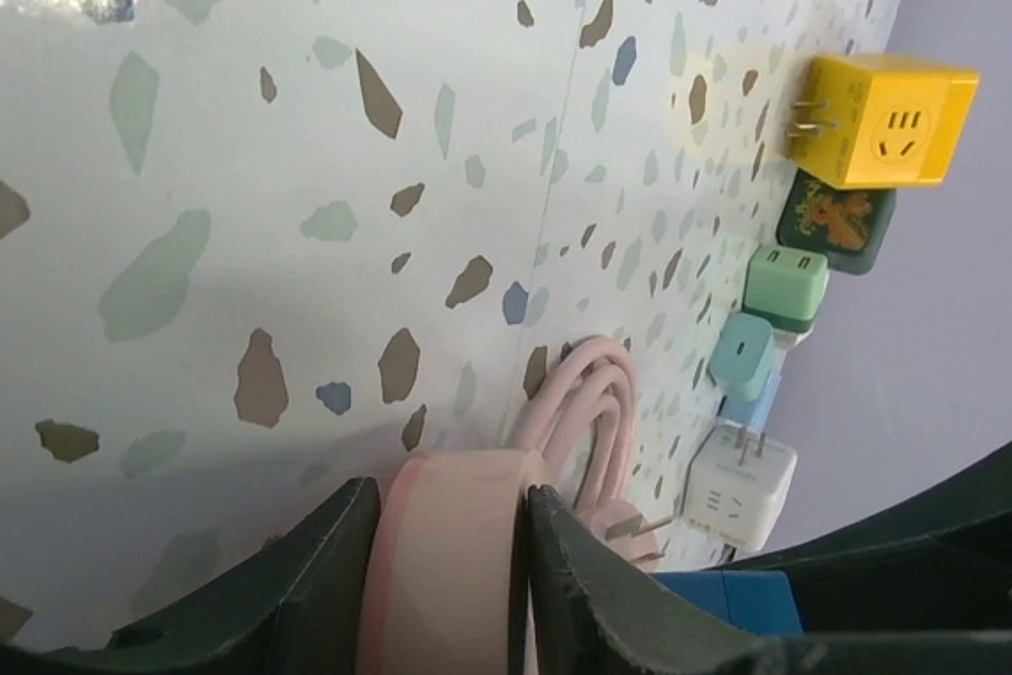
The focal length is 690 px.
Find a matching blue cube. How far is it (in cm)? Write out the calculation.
Pixel: (739, 365)
Endpoints: (728, 396), (761, 317)
Span in the image = √((761 - 728)² + (396 - 317)²) = 86 px
Actual span ≈ 5.2 cm
Depth = focal length × actual span / span in the image = 690 × 5.2 / 86 = 41.7 cm
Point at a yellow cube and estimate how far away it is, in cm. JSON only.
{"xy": [887, 110], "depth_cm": 34.5}
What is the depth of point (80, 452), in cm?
10.6
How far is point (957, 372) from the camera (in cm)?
60.7
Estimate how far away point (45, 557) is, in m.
0.106
